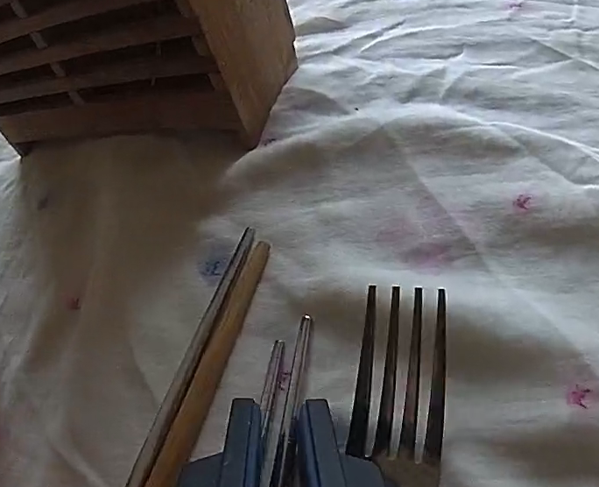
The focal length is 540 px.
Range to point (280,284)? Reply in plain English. The estimated depth of point (280,284) from the camera is 156 millimetres.
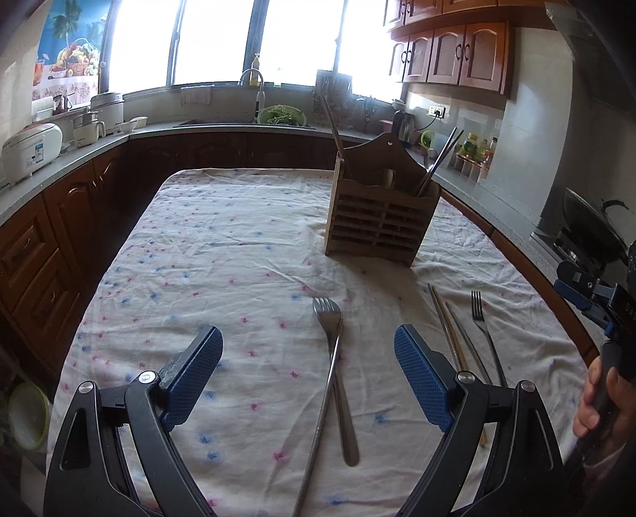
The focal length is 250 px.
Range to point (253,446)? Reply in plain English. The estimated depth of point (253,446) from the camera is 144 millimetres.
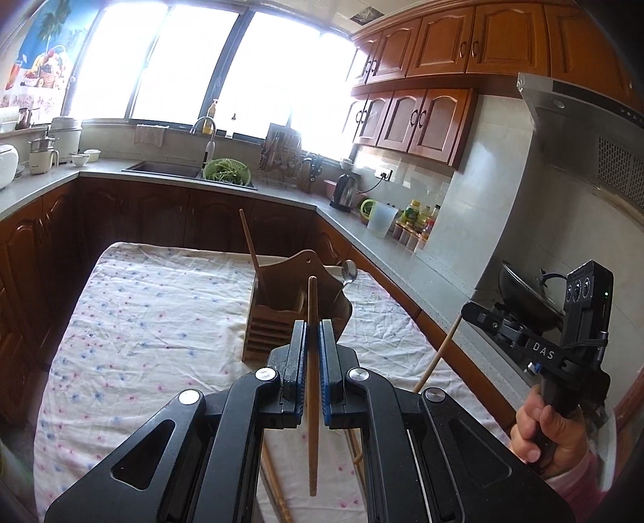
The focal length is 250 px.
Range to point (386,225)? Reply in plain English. The estimated depth of point (386,225) from the camera is 1215 millimetres.
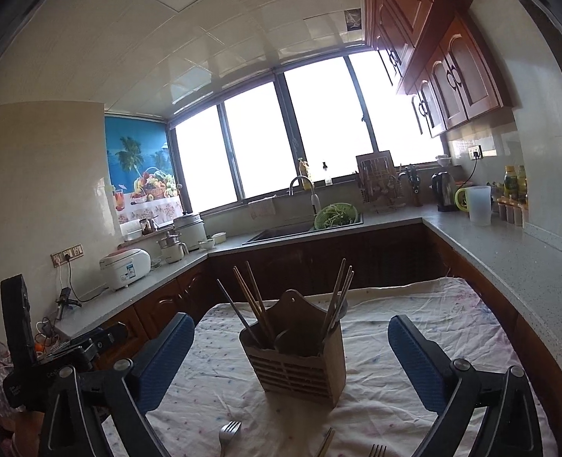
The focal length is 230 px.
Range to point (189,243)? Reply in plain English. The estimated depth of point (189,243) from the camera is 1844 millimetres.
